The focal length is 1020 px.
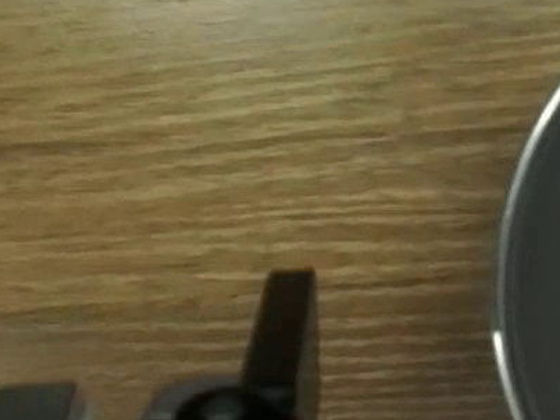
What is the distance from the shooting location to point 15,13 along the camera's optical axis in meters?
0.248

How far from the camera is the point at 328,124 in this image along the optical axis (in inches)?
9.09

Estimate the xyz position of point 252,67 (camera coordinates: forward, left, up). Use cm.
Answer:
(23.4, 0.6, 3.2)

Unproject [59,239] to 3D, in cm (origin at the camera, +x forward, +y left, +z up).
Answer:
(25.2, 5.1, -0.7)

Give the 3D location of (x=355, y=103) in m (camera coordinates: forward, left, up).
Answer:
(0.229, -0.017, 0.024)

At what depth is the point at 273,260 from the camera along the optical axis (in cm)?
23.8

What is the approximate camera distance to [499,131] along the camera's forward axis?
221 mm

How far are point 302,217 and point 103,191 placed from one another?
0.048 meters

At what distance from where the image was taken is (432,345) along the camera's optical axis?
0.756 feet

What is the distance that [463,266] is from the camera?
0.743 feet

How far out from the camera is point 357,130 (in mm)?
229

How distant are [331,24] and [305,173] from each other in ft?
0.112

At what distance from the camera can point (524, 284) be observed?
0.183m

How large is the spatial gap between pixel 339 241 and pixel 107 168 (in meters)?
0.057

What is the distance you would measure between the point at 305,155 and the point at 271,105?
0.045 feet

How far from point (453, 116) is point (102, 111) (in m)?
0.082

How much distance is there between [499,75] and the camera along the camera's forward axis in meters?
0.219
